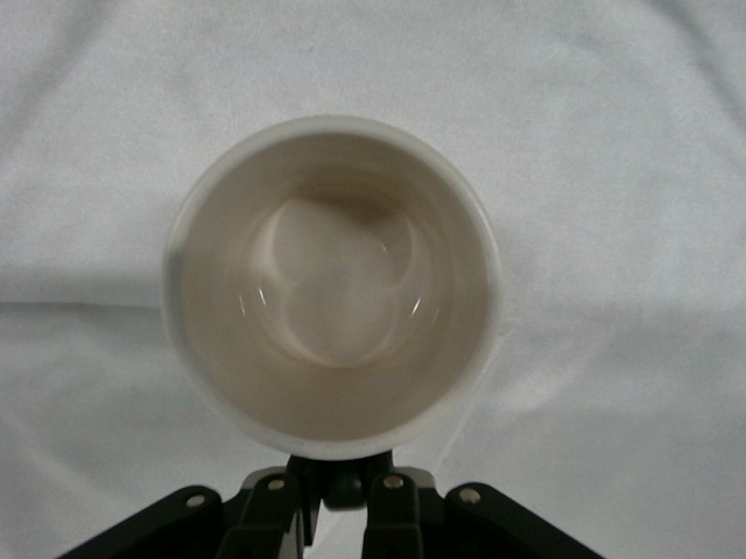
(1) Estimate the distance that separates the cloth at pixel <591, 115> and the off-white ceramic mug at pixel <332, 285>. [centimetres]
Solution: 15.7 centimetres
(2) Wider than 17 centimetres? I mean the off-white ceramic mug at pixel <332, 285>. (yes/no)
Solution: No
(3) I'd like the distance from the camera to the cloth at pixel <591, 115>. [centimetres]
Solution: 22.7 centimetres
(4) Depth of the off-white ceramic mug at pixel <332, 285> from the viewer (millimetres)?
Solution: 202 millimetres
